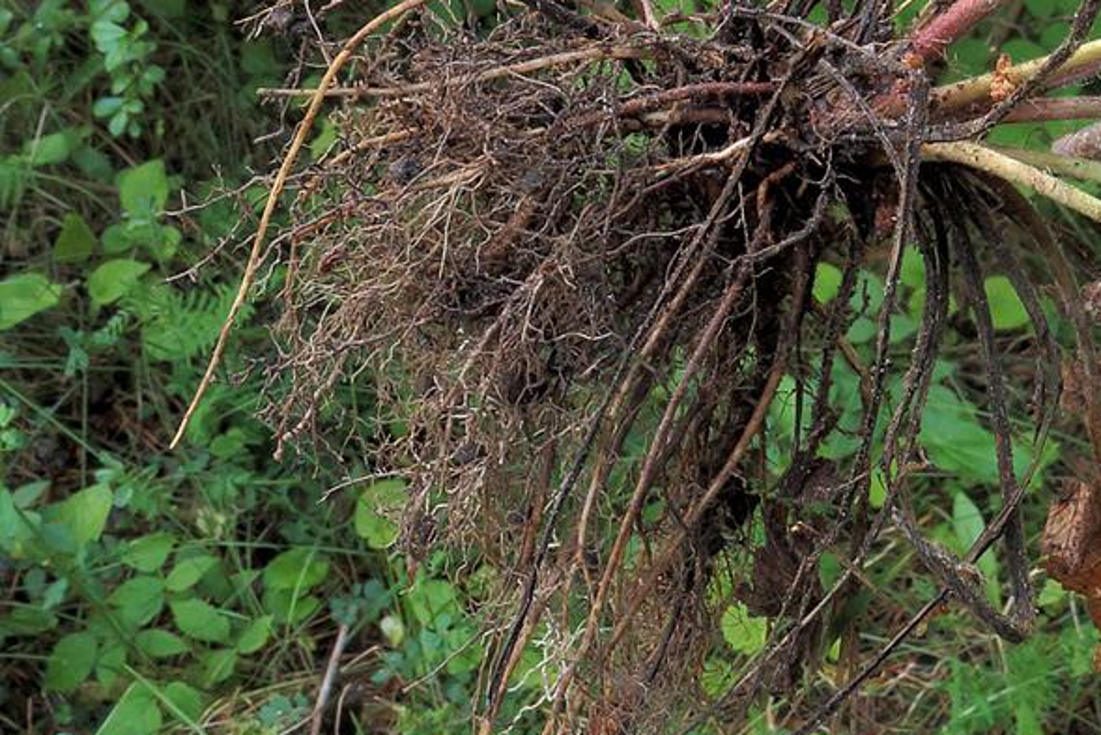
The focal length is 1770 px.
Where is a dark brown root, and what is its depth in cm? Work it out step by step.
Location: (662, 345)
Opposite edges: (271, 19), (1025, 616)
Size in the image = √((1025 - 271)² + (616 - 19)²) = 962 px
True size ≈ 18.2 cm
Distance = focal length · true size / size in the image = 1770 · 18.2 / 962 = 33.5 cm
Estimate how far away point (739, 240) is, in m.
0.319
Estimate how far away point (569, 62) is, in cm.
33.8
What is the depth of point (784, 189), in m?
0.322
